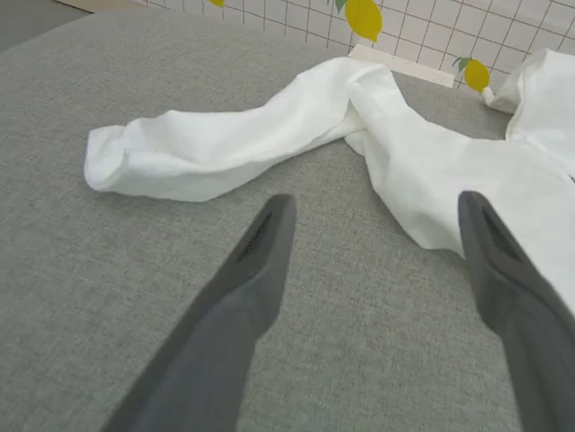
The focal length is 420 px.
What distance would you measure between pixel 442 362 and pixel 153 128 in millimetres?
175

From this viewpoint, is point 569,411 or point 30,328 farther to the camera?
point 30,328

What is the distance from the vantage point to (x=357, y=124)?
0.854 ft

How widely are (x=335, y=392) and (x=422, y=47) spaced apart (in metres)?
0.78

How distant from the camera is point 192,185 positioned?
0.699ft

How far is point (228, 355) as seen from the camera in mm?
77

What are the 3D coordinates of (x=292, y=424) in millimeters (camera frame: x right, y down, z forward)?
(2, 73, 154)

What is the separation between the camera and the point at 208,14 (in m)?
0.94

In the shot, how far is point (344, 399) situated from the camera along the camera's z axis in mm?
159

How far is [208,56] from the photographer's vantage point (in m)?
0.34

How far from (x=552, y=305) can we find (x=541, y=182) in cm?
18.6

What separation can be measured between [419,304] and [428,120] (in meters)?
0.16

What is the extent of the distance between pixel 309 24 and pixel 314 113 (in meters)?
0.69

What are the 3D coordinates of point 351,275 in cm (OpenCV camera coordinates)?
(2.9, 2.7, 19.5)

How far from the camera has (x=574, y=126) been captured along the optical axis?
252 mm

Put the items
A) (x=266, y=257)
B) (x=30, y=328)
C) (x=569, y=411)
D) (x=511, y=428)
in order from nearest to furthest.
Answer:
(x=569, y=411)
(x=266, y=257)
(x=511, y=428)
(x=30, y=328)

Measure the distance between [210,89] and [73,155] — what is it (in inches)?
3.88

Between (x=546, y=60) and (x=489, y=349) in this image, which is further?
(x=546, y=60)

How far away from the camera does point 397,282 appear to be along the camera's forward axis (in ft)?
0.63

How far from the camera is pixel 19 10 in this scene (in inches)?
42.76

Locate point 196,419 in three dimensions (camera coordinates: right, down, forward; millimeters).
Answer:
(-13, 30, 68)

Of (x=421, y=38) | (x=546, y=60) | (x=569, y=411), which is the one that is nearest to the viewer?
(x=569, y=411)

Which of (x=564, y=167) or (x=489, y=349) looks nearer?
(x=489, y=349)
